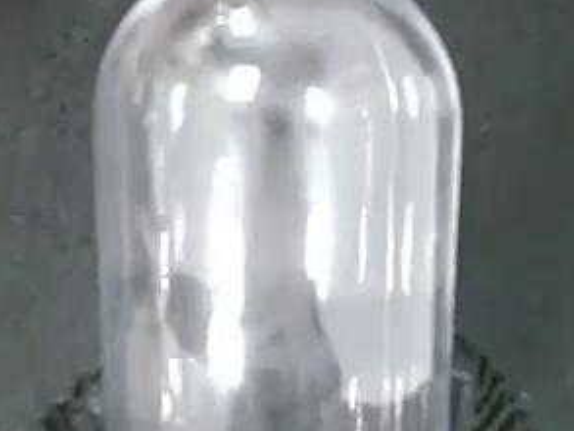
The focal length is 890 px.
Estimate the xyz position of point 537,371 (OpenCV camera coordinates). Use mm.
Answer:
(61, 38, 214)

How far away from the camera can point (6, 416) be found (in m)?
0.204

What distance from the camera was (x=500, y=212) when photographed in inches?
8.19

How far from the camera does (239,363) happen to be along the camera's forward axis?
0.337ft

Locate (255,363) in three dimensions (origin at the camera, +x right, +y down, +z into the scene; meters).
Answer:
(-0.004, 0.017, 0.103)

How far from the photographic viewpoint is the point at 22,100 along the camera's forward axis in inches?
7.73

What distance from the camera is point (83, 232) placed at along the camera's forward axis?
0.200 meters

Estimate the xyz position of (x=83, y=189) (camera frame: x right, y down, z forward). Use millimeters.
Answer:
(-45, -6, 199)

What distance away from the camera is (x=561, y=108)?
20.7 centimetres

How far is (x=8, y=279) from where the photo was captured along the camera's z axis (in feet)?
0.657

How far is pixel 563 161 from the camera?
0.208m

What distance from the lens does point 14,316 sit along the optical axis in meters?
0.201
